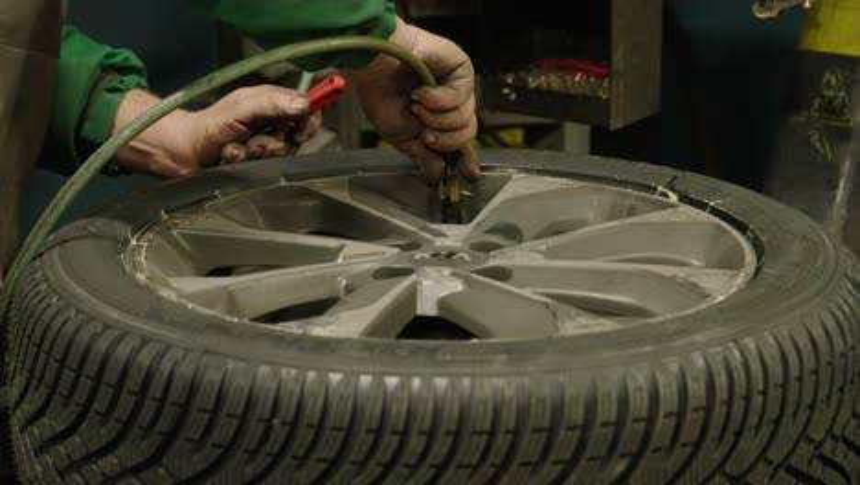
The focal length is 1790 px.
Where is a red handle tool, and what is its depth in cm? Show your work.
Position in the image: (318, 98)
Edges: (280, 131), (342, 78)
Size in the image = √((342 − 280)² + (131 − 78)²) = 82 px
True size ≈ 7.3 cm
Depth = focal length × true size / size in the image = 1790 × 7.3 / 82 = 159.4 cm
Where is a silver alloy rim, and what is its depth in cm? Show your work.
Position in the image: (443, 267)
Edges: (124, 256), (752, 261)
Size in the image = √((752 − 124)² + (261 − 256)²) = 628 px
True size ≈ 48.5 cm
Depth = focal length × true size / size in the image = 1790 × 48.5 / 628 = 138.2 cm
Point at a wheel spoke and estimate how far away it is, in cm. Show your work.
Position in the image: (618, 285)
Edges: (476, 270), (743, 280)
Size in the image = √((743 − 476)² + (280 − 270)²) = 267 px
True size ≈ 19.8 cm
Depth = focal length × true size / size in the image = 1790 × 19.8 / 267 = 132.7 cm
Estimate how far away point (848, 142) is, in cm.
167.8
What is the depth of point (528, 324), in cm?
126.5
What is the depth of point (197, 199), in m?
1.432
